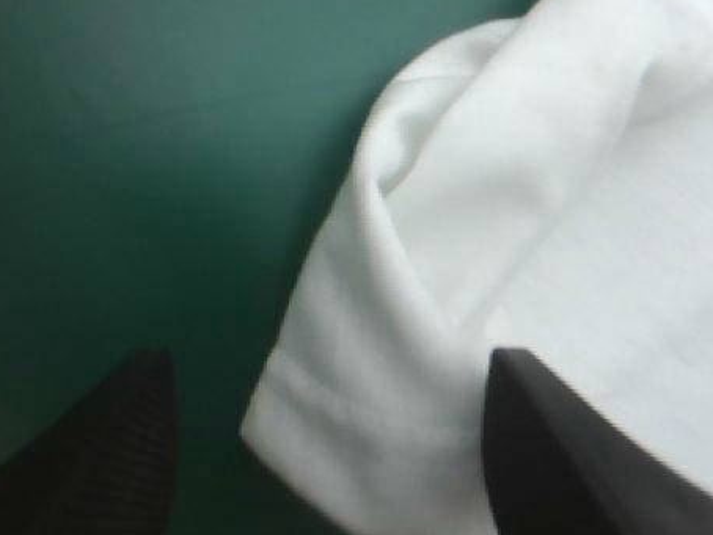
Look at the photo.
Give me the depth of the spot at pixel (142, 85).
The spot at pixel (142, 85) sits about 0.160 m away.
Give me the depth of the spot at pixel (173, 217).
The spot at pixel (173, 217) sits about 0.164 m away.
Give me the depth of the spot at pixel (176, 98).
The spot at pixel (176, 98) sits about 0.162 m away.
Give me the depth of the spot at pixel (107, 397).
The spot at pixel (107, 397) sits about 0.099 m away.
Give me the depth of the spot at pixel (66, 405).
The spot at pixel (66, 405) sits about 0.166 m away.
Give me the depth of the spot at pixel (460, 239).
The spot at pixel (460, 239) sits about 0.152 m away.
